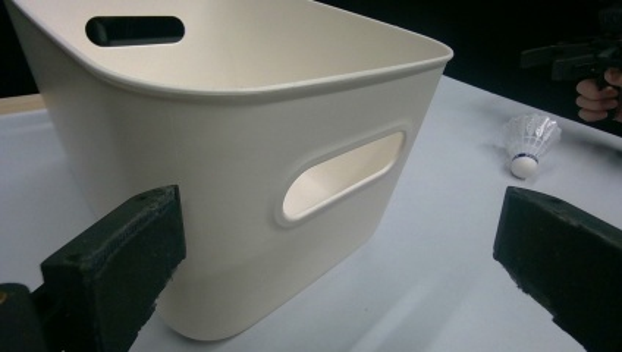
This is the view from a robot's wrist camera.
<question>For this image, determine the depth of the bin. In millimeters, please.</question>
<answer>97</answer>
<question>Determine the physical width of the shuttlecock. In millimeters, please.</question>
<answer>51</answer>
<question>What's the z-distance of the shuttlecock from the camera? In millimeters, please.</question>
<answer>372</answer>
<question>Can you estimate how far the shuttlecock near [533, 143] is from the bin near [242, 147]? In millimeters, please.</question>
<answer>395</answer>
